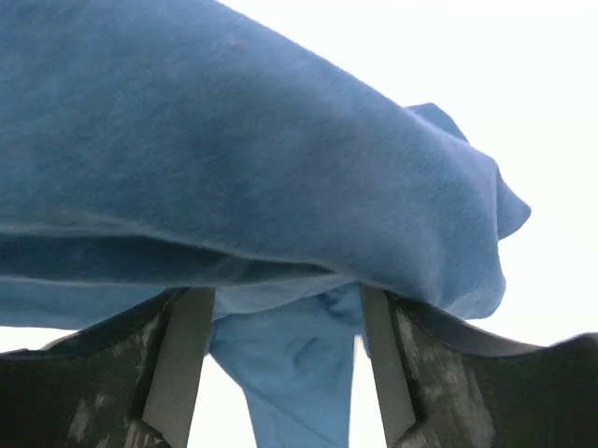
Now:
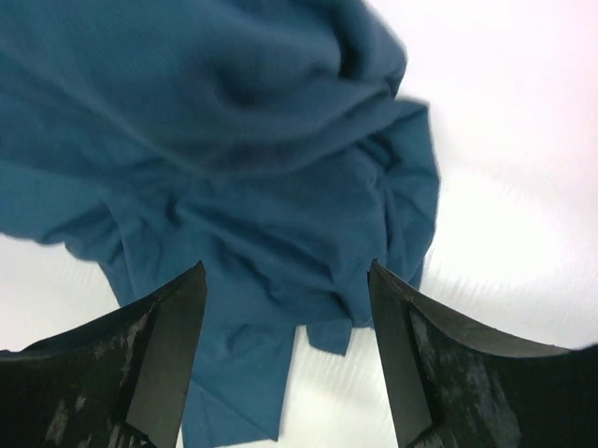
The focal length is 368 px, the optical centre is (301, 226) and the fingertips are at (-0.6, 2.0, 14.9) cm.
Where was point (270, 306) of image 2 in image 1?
[328, 319]
